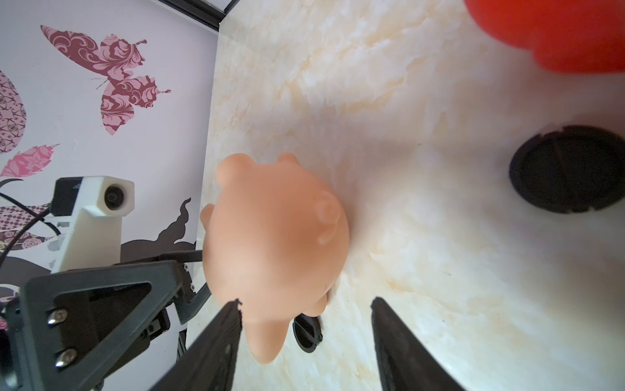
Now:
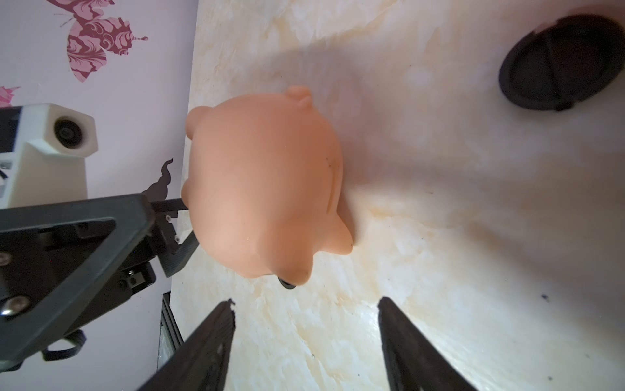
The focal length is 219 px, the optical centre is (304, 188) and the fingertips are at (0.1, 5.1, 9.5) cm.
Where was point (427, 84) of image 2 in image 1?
[437, 164]
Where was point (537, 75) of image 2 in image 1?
[548, 175]
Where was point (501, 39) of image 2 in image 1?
[508, 132]
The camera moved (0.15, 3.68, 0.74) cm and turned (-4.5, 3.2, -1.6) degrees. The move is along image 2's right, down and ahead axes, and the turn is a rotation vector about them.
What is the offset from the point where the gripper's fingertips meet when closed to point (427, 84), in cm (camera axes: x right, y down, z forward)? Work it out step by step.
Same point in image 1: (437, 164)
Lens distortion: small, but non-square pixels can throw off triangulation
Depth by eye ≈ 13.4 cm
Right of the camera ≈ 7.6 cm
Down from the camera ≈ -5.9 cm
Offset = (right, down, depth) - fingertips = (7.6, -5.9, 13.4) - (0.1, 5.1, 9.5) = (7.5, -11.0, 3.9) cm
Between the fingers? no
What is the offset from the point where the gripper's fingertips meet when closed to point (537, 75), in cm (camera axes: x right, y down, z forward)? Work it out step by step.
Same point in image 1: (548, 175)
Lens distortion: small
With the camera's turn undone = (548, 175) rotated by (4.5, -3.2, 1.6) degrees = (524, 165)
Disparity in y = 165 - 75 = 90 px
Pixels from centre = 165 - 188 = -23 px
Depth = (focal length × move down - pixels from centre × move ahead) / disparity = (219 × 3.68 - (-23) × 0.74) / 90 = (805.92 - (-17.02)) / 90 = 822.94 / 90 = 9.1 cm
Right of the camera ≈ 9.8 cm
Down from the camera ≈ -4.4 cm
Offset = (right, down, depth) - fingertips = (9.8, -4.4, 9.1) - (0.1, 5.1, 9.5) = (9.7, -9.5, -0.4) cm
Between the fingers? no
